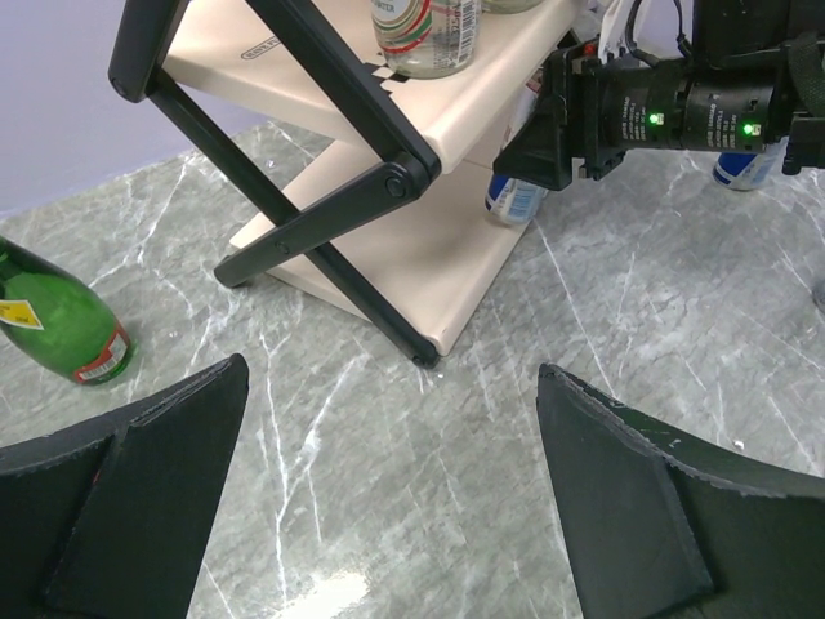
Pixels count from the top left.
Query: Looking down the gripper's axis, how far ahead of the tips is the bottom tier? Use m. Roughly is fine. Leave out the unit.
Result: 0.28
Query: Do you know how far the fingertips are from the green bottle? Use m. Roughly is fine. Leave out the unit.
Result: 0.35
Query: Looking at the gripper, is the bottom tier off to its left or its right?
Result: right
